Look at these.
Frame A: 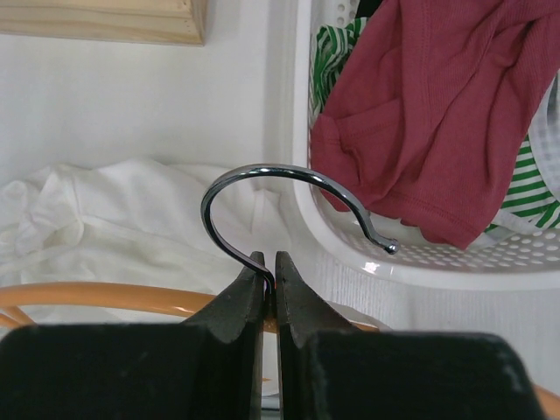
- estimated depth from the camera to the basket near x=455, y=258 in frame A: 252 mm.
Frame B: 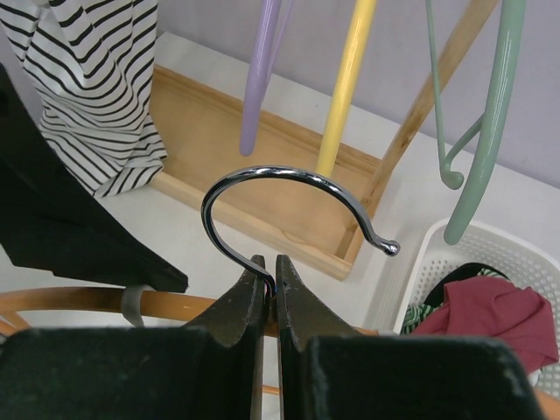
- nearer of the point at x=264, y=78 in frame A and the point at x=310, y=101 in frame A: The point at x=310, y=101 in frame A.
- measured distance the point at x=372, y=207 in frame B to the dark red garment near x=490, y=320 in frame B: 235 mm.
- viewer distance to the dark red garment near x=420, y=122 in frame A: 248 mm.
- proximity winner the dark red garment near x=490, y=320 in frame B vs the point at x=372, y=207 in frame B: The dark red garment near x=490, y=320 in frame B.
